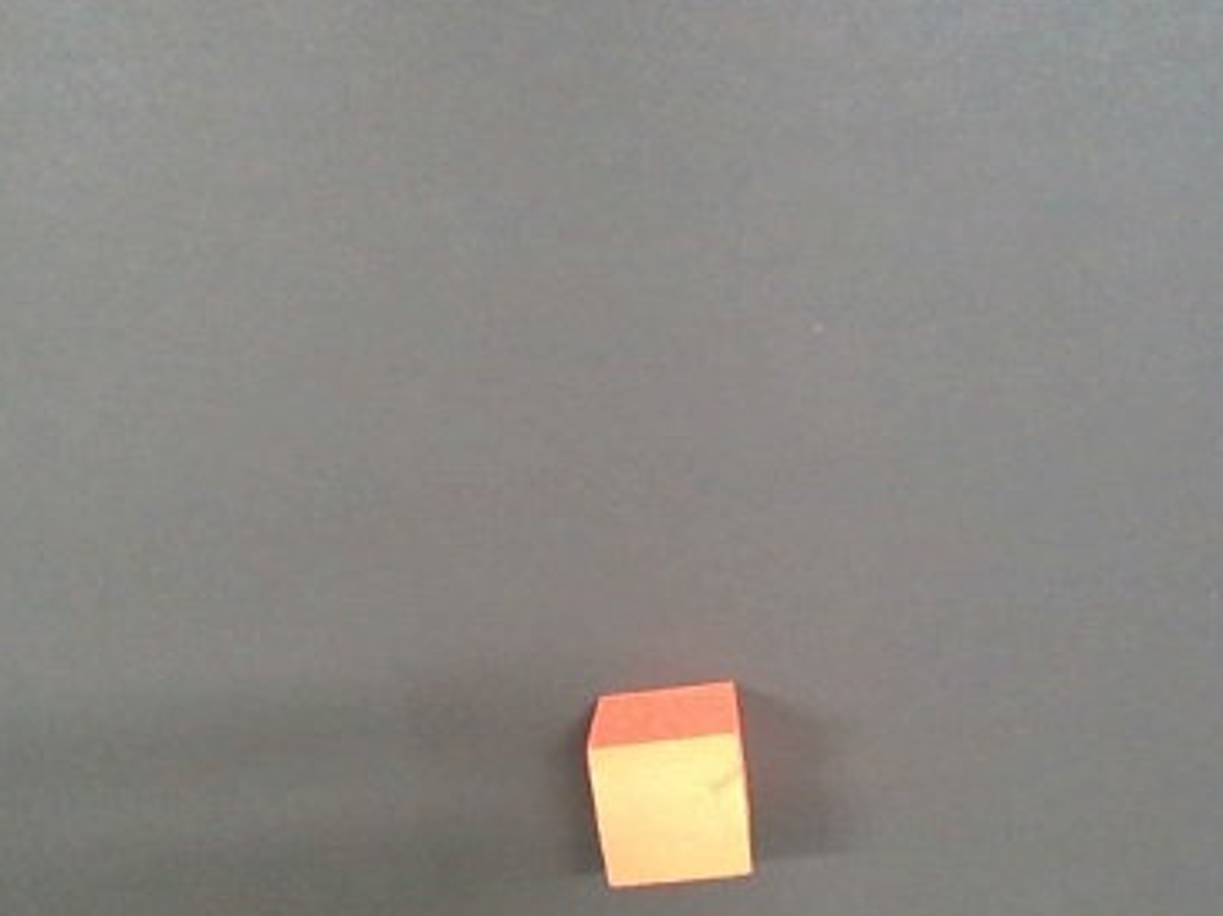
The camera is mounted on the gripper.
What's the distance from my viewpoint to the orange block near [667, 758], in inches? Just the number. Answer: 20.5
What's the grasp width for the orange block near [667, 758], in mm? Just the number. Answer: 61
